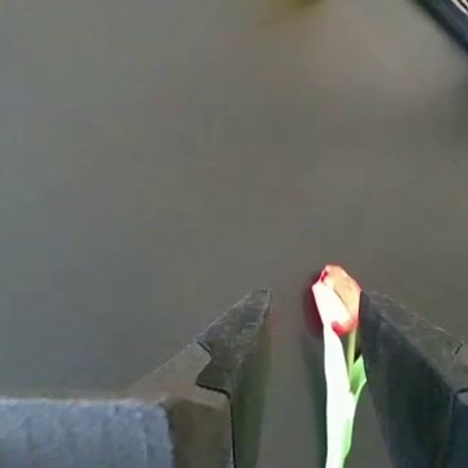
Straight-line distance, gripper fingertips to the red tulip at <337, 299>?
166 millimetres
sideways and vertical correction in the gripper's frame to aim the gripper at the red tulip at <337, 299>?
25 millimetres right / 75 millimetres down
